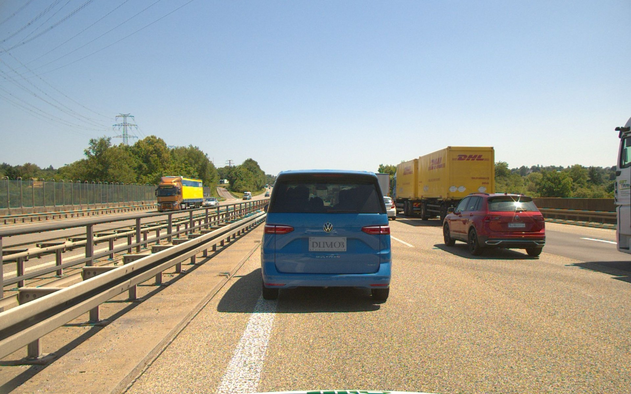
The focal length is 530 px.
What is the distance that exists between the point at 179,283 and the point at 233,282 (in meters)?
1.03

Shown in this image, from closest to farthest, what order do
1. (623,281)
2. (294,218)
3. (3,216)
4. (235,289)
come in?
(294,218)
(235,289)
(623,281)
(3,216)

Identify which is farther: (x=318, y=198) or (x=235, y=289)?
(x=235, y=289)

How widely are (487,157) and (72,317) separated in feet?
87.0

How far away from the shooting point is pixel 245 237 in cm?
1877

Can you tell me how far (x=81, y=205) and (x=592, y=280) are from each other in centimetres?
5635

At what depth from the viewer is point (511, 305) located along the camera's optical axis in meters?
7.56

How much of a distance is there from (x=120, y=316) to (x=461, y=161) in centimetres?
2437

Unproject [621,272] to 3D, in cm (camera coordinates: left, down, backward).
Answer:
(-618, 154, -1092)

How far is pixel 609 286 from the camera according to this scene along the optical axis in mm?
9165

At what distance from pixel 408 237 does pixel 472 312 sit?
13075 millimetres

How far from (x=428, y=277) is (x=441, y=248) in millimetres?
5908

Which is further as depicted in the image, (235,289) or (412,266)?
(412,266)

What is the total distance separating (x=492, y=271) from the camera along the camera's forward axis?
11.0 m

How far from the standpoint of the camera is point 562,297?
26.9 feet

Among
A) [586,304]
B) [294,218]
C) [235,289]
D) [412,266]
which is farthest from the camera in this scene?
[412,266]

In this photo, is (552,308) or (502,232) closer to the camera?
(552,308)

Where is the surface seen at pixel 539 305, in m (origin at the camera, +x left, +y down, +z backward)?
(-3.12, 1.52, -7.58)

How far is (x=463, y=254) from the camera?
14.3m

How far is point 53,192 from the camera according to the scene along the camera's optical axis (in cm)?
5095

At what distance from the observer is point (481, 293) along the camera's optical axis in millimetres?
8475

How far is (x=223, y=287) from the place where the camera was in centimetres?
883

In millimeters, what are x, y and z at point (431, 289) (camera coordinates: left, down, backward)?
(-1839, 1513, -8792)
